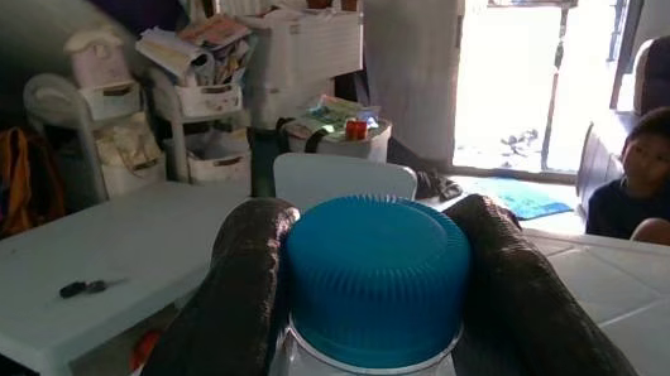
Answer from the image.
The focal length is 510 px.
With the gripper opened to 0.6 inches, will the blue cap fit between the fingers? (Y/N) -> N.
Please determine how far apart the bottle seen at <397, 308> and the blue cap seen at <378, 264> are. Report lengths in inches. Reply in plain English. -> Looks like 0.3 inches.
How far is the blue cap from where the picture was taken, in inches? Reply in plain English. -> 2.9 inches, roughly.
